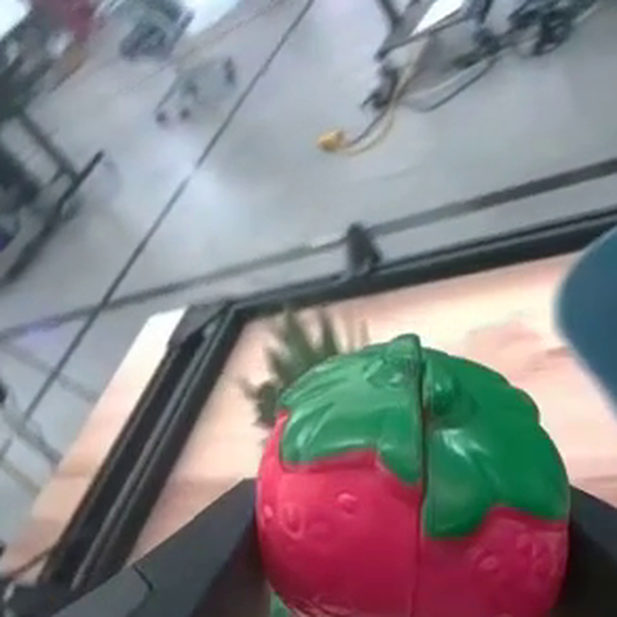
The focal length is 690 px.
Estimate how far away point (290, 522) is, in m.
0.081
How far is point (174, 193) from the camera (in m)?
3.905
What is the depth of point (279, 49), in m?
4.581
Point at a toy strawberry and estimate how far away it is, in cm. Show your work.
Pixel: (417, 503)
Endpoints: (258, 498), (569, 498)
Size in pixels = 569 − 258 = 311 px
Actual size ≈ 3.8 cm
Distance = focal length × actual size ÷ size in pixels = 690 × 3.8 ÷ 311 = 8.4 cm
